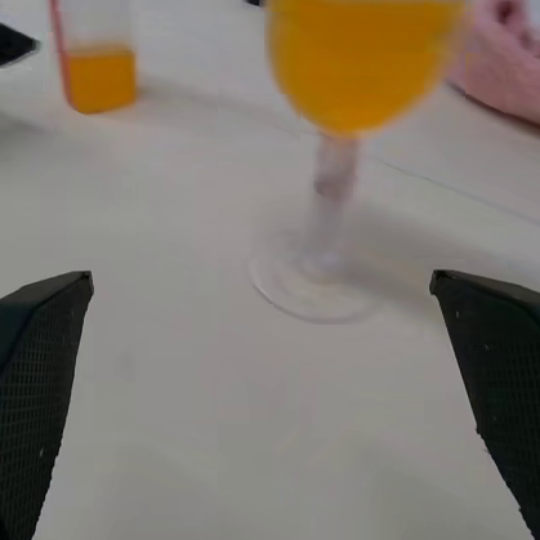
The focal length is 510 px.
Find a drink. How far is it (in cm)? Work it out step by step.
Position in the image: (98, 71)
Endpoints: (64, 80), (135, 76)
Apparent span = sqrt((135 - 64)^2 + (80 - 76)^2) = 71 px
True span: about 5.5 cm
Depth = focal length * true span / apparent span = 510 * 5.5 / 71 = 39.5 cm
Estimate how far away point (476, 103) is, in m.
0.42
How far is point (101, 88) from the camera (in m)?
0.39
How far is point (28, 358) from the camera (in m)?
0.07
